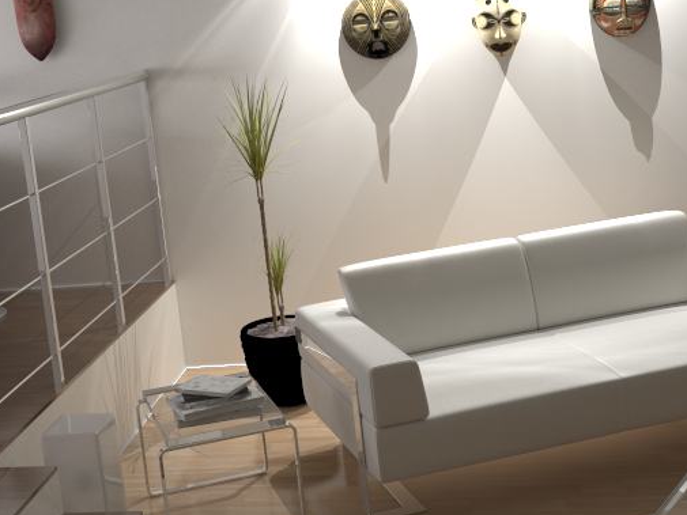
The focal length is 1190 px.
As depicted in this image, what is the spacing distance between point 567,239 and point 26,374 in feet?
7.09

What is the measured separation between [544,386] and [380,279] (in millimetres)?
762

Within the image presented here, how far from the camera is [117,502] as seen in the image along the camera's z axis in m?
3.94

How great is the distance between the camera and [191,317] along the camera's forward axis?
5.90m

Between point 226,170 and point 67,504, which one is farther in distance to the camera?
point 226,170

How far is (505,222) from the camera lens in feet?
18.4

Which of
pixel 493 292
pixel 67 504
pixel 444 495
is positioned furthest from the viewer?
pixel 493 292

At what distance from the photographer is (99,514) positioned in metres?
3.62

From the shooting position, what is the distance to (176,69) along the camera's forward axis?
562 cm

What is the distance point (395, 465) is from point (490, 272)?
101cm

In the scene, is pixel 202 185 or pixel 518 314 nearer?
pixel 518 314

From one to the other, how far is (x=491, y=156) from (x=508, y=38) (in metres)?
0.56

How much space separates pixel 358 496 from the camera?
14.2 feet

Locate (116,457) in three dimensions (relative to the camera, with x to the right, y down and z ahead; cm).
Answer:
(-75, 65, 395)

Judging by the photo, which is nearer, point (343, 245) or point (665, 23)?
point (665, 23)

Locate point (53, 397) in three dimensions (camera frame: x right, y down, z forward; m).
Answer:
(-1.04, 0.50, 4.26)

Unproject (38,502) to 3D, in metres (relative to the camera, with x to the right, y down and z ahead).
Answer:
(-0.88, 0.70, 3.47)

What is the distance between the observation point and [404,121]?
5547mm

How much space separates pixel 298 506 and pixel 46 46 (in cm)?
263

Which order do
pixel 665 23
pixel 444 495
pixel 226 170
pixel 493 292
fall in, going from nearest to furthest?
pixel 444 495 → pixel 493 292 → pixel 665 23 → pixel 226 170

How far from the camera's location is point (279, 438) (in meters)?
4.93

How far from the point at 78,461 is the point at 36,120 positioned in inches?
96.7

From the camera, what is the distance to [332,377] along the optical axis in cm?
427
